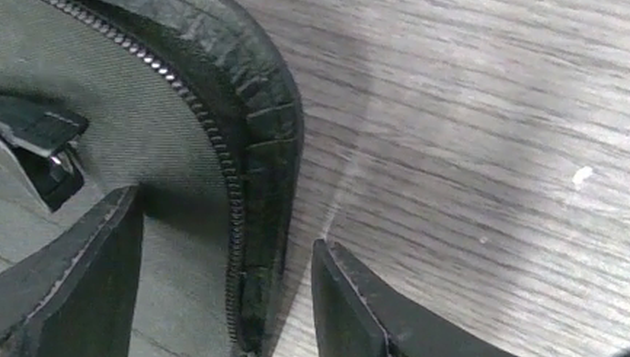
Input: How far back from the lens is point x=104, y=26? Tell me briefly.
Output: Looks like 0.126 meters.
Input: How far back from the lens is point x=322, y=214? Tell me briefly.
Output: Looks like 0.157 meters.
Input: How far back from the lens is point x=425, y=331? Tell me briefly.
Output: Looks like 0.091 meters.
